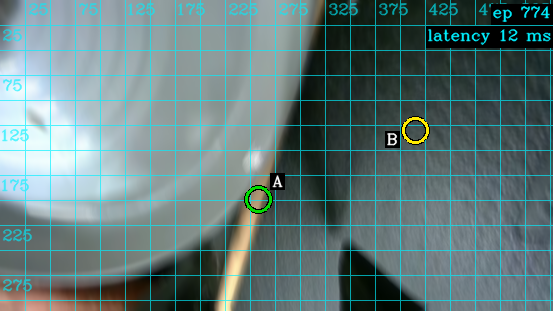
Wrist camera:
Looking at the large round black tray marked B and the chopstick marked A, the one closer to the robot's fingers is the chopstick.
